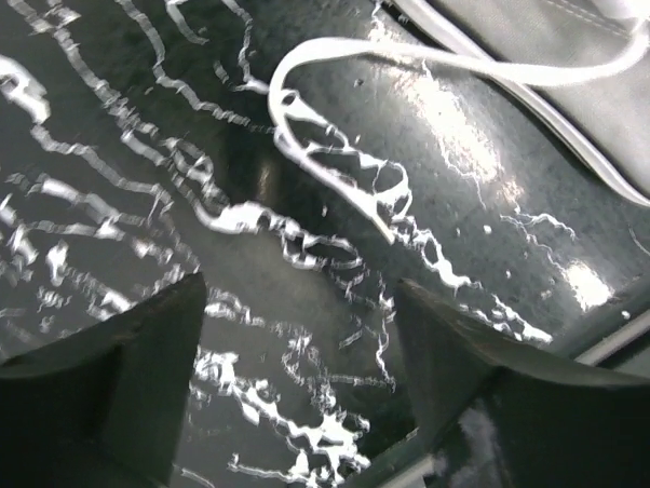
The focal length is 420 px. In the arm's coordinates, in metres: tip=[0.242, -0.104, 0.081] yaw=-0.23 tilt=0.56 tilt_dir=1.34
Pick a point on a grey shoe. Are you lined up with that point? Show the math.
Grey shoe: pixel (545, 17)
Going straight down, the gripper lands at: (302, 226)
Error right in the image ≈ 0.089 m
Error up in the image ≈ 0.094 m
Image right, in the arm's axes = (cos(yaw), sin(yaw)) = (cos(-0.23), sin(-0.23)) = (0.974, -0.228)
Image up, in the arm's axes = (-sin(yaw), cos(yaw)) = (0.228, 0.974)
Move = error right × image right + error up × image up = 0.089 × (0.974, -0.228) + 0.094 × (0.228, 0.974) = (0.108, 0.071) m
New position = tip + move = (0.242, -0.104) + (0.108, 0.071) = (0.350, -0.033) m
Length of the move = √(0.108² + 0.071²) = 0.129 m
Lined up (within 0.02 m)? 0.129 ≥ 0.02, so no
